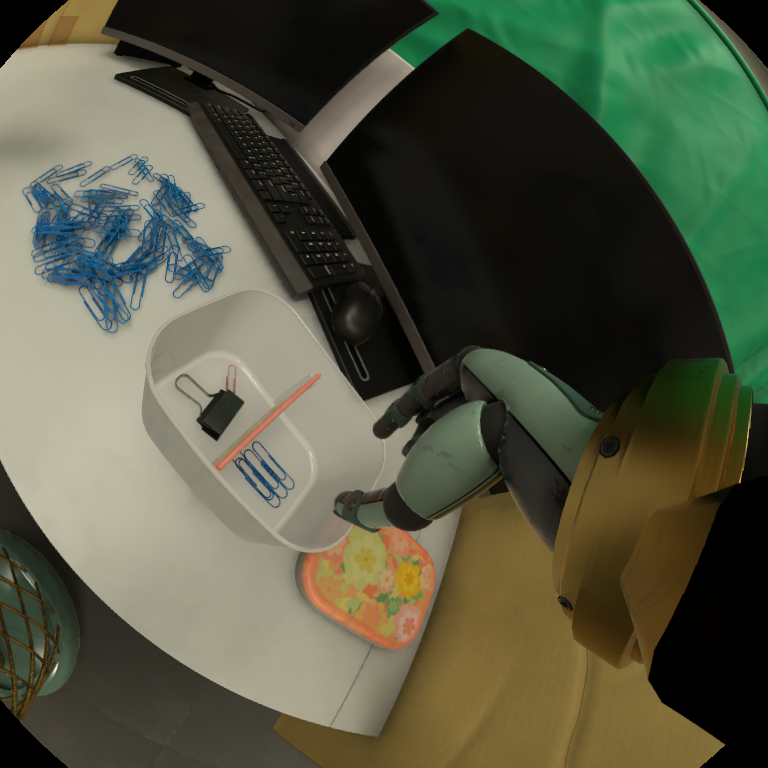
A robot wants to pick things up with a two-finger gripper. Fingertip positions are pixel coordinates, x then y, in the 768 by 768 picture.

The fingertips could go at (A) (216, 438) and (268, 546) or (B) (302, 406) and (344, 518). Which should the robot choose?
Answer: A

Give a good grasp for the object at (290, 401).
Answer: [[233, 414], [251, 470]]

